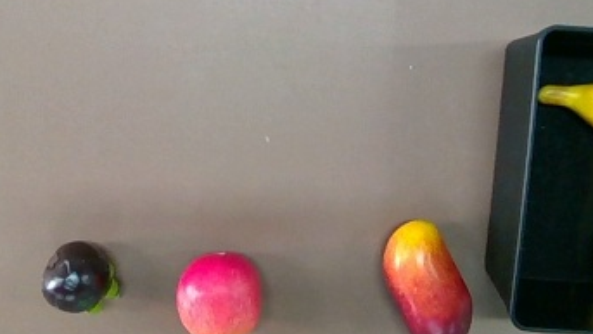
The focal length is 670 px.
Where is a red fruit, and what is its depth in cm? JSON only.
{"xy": [218, 296], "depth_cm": 56.2}
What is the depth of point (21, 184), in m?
0.634
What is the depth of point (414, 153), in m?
0.617
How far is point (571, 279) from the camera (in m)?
0.624
